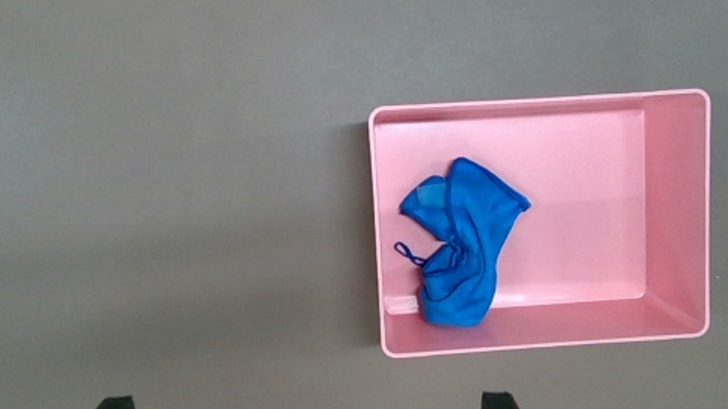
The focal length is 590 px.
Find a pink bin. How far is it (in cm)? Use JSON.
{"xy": [604, 264], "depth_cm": 65.6}
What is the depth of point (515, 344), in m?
0.57
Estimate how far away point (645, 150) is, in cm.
64.0
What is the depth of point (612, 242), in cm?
65.3
